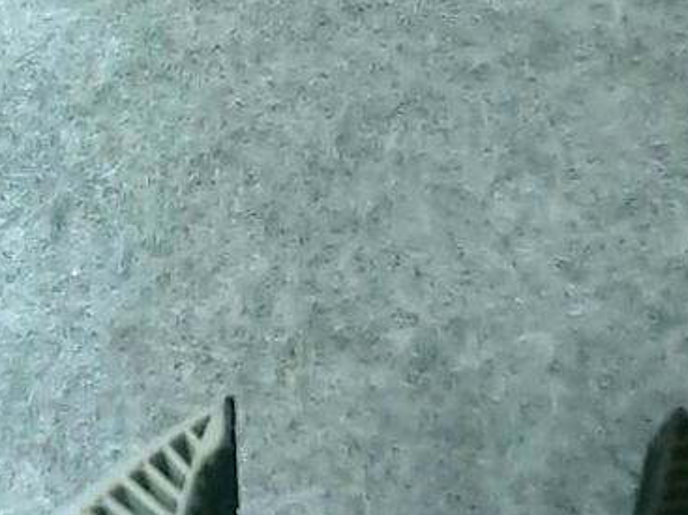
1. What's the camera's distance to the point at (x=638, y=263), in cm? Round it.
19 cm.
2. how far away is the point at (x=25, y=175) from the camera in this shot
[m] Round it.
0.21 m.
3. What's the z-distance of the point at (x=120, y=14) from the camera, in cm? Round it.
23 cm.
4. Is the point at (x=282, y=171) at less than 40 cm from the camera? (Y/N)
Y.
